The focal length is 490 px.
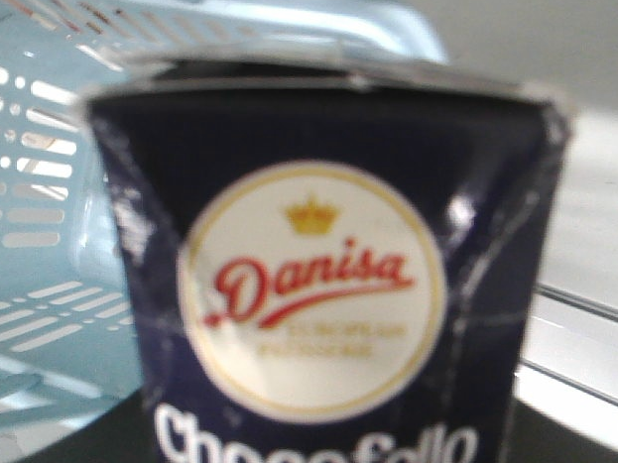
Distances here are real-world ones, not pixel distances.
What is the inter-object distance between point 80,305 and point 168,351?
0.31 metres

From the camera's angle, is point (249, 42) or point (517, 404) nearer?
point (517, 404)

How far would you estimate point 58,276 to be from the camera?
368 mm

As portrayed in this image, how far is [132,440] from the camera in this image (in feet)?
0.21

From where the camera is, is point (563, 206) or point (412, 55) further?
point (563, 206)

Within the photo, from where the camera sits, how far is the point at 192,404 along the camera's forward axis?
0.07m

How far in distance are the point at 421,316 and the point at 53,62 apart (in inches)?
12.99

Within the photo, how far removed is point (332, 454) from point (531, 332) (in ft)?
0.88

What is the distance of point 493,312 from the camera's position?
0.06m

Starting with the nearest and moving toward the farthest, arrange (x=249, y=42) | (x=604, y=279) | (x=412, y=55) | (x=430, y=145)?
(x=430, y=145), (x=412, y=55), (x=249, y=42), (x=604, y=279)

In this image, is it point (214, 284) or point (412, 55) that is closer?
point (214, 284)

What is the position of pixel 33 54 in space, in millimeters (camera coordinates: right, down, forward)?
(-171, -110, 305)

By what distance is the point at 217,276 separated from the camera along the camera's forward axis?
6.0 cm

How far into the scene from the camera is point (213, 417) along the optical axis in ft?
0.23

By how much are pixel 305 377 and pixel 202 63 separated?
42 mm

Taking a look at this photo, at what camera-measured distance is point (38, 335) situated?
282 mm

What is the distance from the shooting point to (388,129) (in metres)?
0.06

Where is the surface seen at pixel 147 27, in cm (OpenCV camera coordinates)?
(-7.4, -9.4, 22.4)

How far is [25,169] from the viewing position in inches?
13.40

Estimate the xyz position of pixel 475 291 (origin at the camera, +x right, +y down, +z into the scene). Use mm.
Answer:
(21, 7, 61)

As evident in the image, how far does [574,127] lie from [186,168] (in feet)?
0.92

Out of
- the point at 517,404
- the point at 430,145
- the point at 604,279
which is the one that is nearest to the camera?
the point at 430,145

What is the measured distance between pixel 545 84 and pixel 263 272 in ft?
0.93
